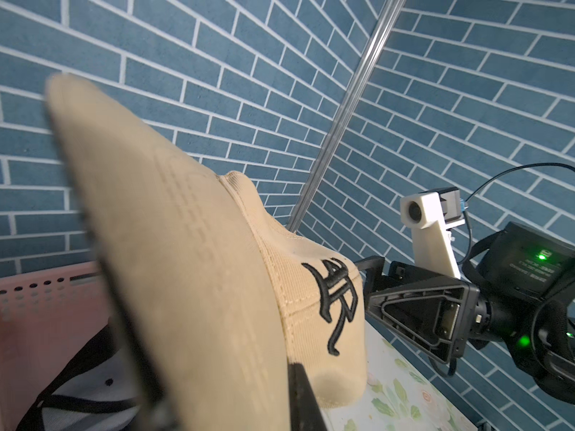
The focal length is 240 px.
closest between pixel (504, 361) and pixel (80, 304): pixel (80, 304)
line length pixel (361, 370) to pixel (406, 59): 29 inches
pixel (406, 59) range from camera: 25 inches
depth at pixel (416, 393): 22 inches
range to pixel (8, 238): 14 inches
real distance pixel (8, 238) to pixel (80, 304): 5 inches
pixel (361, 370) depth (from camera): 5 inches
